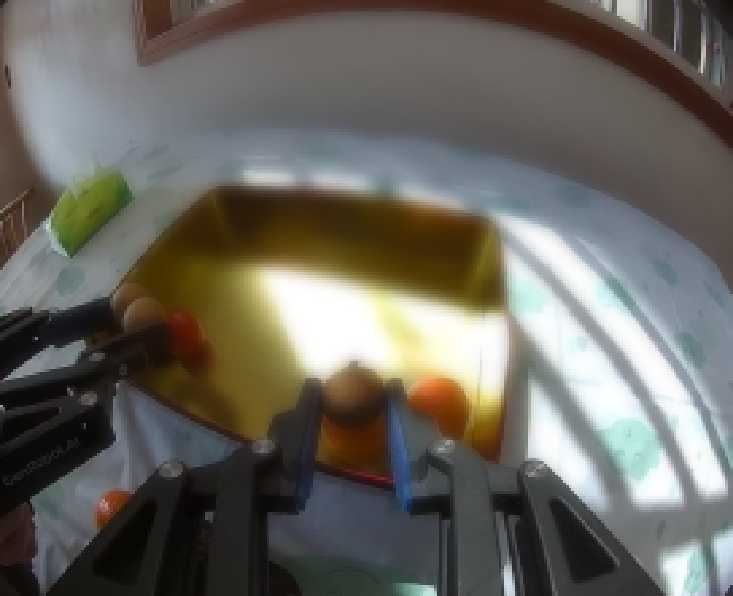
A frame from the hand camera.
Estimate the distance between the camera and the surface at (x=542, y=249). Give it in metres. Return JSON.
{"answer_m": 0.258}

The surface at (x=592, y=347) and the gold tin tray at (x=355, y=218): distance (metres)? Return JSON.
{"answer_m": 0.210}

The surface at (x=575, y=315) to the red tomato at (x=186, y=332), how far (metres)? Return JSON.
{"answer_m": 0.282}

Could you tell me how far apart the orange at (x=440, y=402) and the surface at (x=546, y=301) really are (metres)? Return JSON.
{"answer_m": 0.148}

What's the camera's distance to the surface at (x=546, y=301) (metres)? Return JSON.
{"answer_m": 0.215}

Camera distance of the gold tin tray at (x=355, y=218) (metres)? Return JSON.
{"answer_m": 0.233}

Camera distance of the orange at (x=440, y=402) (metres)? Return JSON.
{"answer_m": 0.127}

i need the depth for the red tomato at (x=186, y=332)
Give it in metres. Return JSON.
{"answer_m": 0.168}

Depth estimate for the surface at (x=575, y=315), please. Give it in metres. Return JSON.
{"answer_m": 0.206}

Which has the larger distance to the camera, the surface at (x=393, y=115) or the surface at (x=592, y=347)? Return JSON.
{"answer": "surface at (x=393, y=115)"}

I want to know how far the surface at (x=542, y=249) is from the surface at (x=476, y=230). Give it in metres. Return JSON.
{"answer_m": 0.102}

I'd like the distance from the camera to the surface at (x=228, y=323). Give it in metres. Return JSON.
{"answer_m": 0.200}

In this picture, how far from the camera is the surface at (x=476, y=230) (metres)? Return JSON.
{"answer_m": 0.209}

